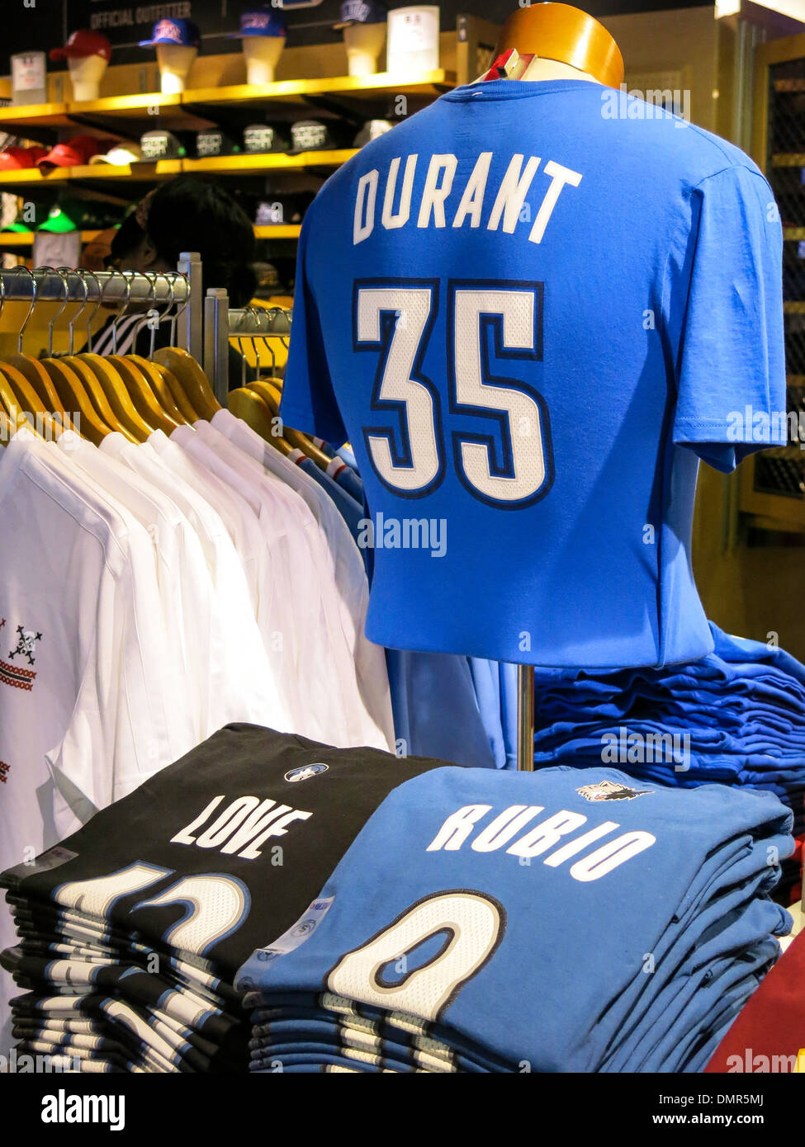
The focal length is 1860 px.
Prompt: Work out how far the wooden hanger at (x=77, y=400) is from the camera's viewpoint. Measure in metres.
Response: 2.62

Prompt: How far back from the lens is the spot at (x=390, y=941) in metres?
Response: 1.92

Prompt: I'd like to know which is nearer the camera: the spot at (x=528, y=823) or the spot at (x=6, y=600).
Response: spot at (x=528, y=823)

Prompt: From where this photo was taken, how far away is the spot at (x=197, y=535) in metres?
Response: 2.50

